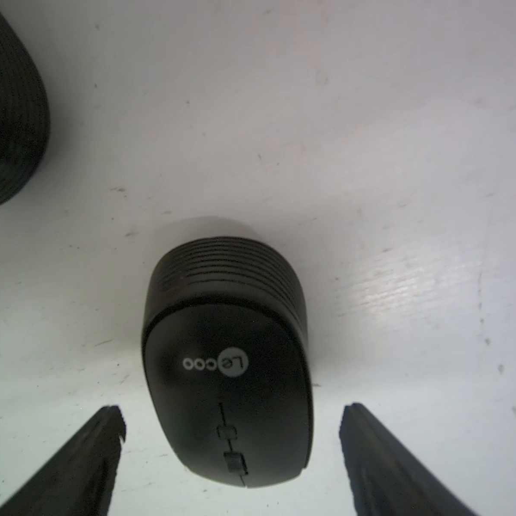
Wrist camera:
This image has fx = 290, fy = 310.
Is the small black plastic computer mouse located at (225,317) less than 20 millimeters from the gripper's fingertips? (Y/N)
N
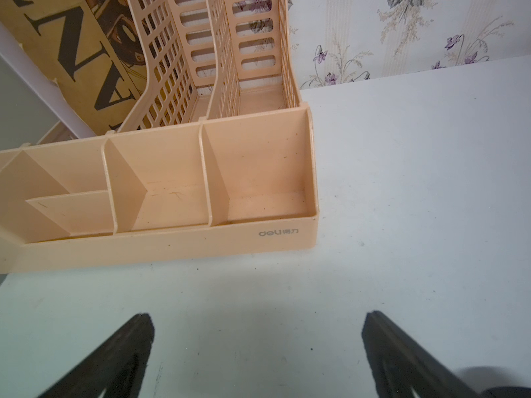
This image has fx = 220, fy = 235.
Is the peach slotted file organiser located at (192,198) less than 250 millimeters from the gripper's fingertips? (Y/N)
Y
